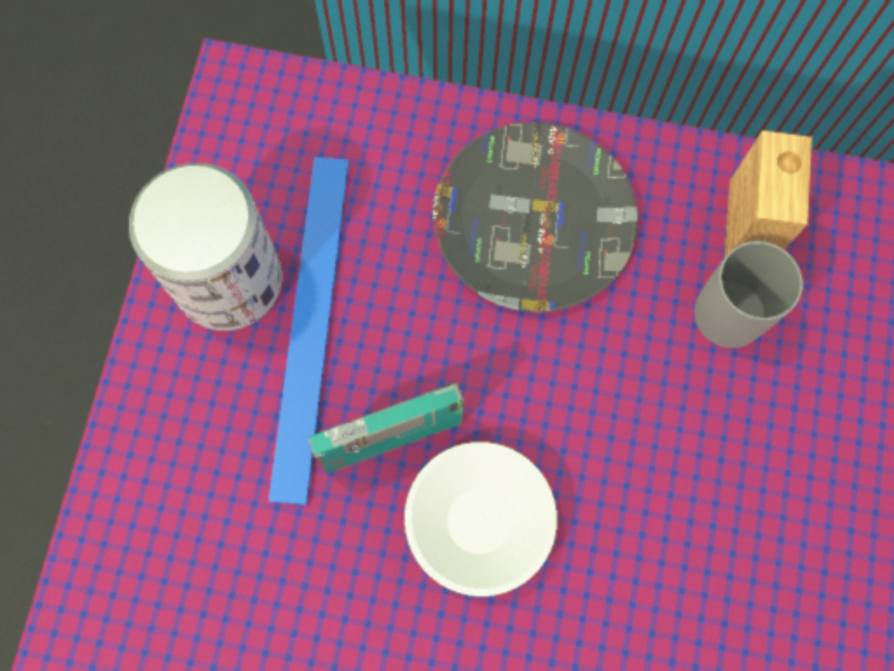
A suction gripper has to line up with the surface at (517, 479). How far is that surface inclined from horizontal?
44 deg
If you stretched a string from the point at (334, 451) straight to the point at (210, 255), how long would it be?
13 cm
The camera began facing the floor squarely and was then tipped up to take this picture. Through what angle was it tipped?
16 deg
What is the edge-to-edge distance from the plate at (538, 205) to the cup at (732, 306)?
5 cm
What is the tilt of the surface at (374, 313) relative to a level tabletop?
0 deg
